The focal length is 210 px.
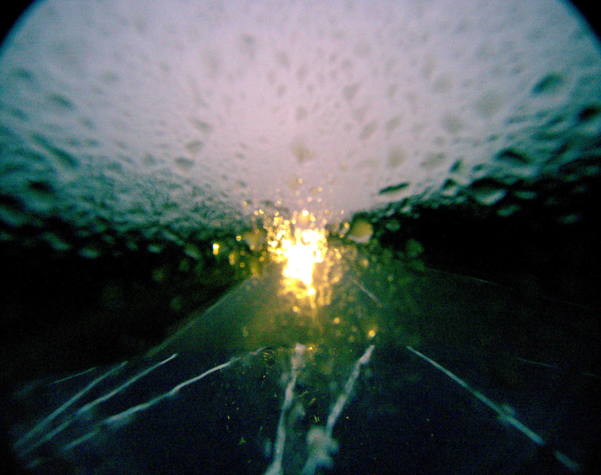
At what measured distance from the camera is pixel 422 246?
17.4 m

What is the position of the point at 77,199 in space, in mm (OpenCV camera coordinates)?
(-40130, -7136, 37699)

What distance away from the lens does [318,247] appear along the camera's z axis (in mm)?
34730

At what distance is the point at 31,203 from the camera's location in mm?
32167

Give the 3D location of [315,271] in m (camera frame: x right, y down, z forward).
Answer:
(0.67, 1.54, 10.41)

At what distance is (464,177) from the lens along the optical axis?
51.1 feet

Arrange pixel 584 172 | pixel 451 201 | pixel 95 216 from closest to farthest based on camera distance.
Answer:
pixel 584 172 → pixel 451 201 → pixel 95 216

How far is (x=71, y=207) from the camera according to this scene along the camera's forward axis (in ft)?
115

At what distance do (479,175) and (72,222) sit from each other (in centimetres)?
5618

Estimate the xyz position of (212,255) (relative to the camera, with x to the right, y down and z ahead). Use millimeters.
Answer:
(-7146, 1211, 16811)

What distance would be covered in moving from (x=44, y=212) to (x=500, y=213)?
5288 centimetres

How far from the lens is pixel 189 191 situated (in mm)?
58802

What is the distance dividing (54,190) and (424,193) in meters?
47.5

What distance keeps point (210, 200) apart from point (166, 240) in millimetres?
49550

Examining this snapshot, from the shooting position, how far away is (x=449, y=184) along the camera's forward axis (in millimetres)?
17566

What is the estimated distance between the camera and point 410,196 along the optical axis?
21611mm

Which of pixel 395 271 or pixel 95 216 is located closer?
pixel 395 271

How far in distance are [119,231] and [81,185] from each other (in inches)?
1412

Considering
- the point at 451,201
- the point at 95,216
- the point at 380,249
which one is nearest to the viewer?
the point at 451,201

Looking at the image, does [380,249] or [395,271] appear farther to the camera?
[380,249]

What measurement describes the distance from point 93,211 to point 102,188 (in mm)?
4269

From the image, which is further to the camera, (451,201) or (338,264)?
(451,201)

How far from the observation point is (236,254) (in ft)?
67.4
